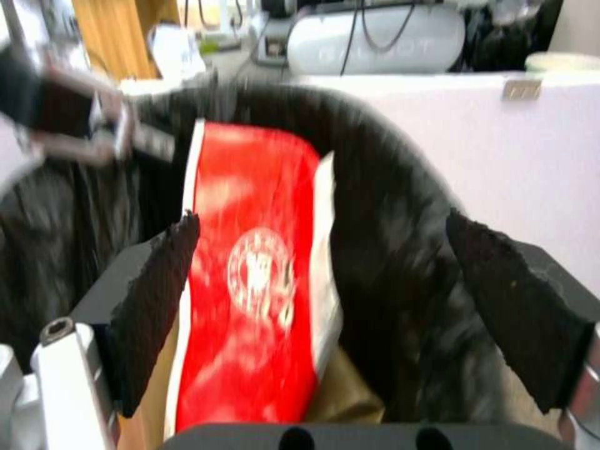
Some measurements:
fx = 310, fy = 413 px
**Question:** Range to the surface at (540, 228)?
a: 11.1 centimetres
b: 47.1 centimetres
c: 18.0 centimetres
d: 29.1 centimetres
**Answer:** b

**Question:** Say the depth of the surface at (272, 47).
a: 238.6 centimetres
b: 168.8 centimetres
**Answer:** b

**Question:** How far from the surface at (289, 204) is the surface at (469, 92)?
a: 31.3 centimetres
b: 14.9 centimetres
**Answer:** a

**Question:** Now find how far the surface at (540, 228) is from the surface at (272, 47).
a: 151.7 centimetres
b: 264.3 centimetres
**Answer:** a

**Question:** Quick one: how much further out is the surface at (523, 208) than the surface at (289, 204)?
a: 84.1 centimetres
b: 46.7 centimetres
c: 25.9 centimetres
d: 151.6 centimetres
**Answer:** c

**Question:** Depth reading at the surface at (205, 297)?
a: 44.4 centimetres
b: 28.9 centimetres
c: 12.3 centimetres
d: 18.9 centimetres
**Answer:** d

